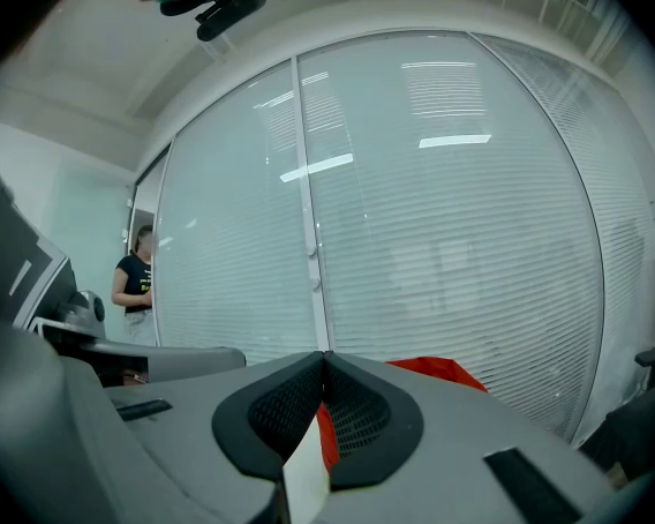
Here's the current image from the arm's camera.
Q: Taking depth into account, what's the distance between pixel <414, 126> and pixel <353, 279>? Write numbers in words.
A: Fifty-two centimetres
Q: Taking depth into account, what's the distance between pixel <255, 251> and pixel <331, 287>? Write numbers in words.
A: Twenty-nine centimetres
Q: Taking depth into account, what's the distance between pixel <436, 121> and pixel <314, 286>? Write numbers in words.
A: Sixty-four centimetres
